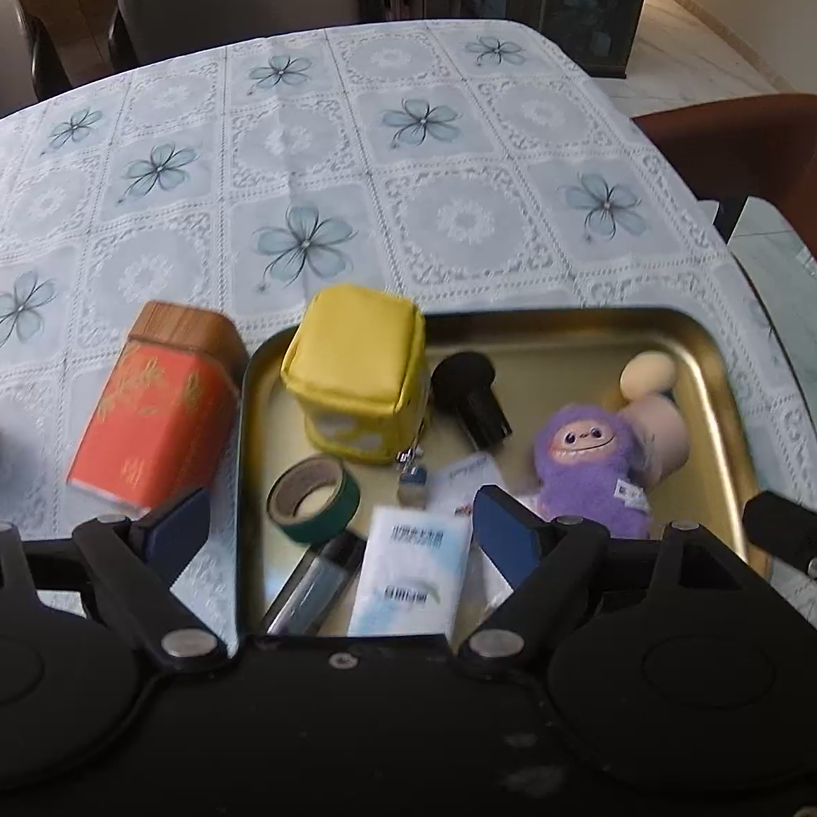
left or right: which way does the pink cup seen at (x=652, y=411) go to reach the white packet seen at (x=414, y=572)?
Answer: Left
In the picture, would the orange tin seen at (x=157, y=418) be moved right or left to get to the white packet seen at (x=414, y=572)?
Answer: Right
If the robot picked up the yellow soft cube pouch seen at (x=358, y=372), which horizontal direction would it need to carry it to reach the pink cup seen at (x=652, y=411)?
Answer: Right
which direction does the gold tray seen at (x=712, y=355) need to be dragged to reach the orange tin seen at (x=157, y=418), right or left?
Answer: Left
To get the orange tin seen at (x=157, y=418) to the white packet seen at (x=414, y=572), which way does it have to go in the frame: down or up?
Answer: Down
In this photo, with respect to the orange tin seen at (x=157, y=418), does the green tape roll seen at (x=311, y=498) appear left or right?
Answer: Right
